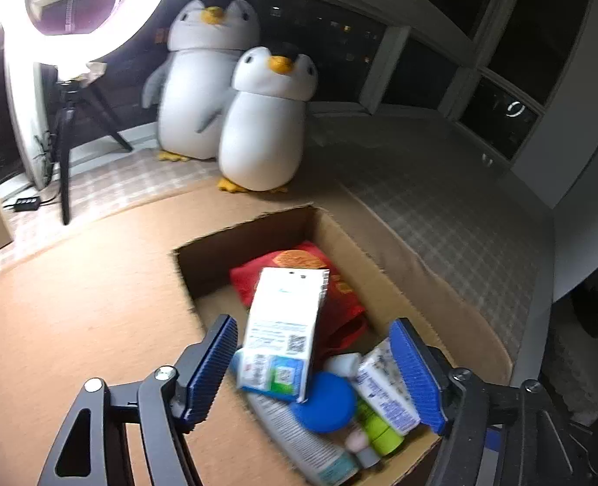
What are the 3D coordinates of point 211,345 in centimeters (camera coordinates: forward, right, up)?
(8.8, -3.2, -3.7)

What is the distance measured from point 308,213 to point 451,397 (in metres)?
0.259

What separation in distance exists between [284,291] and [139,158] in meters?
0.384

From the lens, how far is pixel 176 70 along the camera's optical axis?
0.321 m

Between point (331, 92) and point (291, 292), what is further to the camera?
point (331, 92)

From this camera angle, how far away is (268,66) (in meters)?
0.264

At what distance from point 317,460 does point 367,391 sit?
0.072 m

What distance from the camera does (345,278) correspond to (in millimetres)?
290

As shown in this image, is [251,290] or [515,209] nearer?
[251,290]

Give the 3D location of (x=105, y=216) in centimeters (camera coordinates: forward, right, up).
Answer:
(30.4, -27.1, 3.8)

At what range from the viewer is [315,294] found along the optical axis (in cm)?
21.7

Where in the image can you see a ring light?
[94, 7]

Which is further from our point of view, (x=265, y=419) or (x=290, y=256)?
(x=290, y=256)

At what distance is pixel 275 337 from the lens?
7.96 inches

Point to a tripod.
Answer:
(66, 133)

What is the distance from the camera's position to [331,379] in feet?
0.623

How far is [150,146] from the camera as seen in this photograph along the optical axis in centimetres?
43.7

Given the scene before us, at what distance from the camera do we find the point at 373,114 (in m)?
0.820

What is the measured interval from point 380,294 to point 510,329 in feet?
0.937
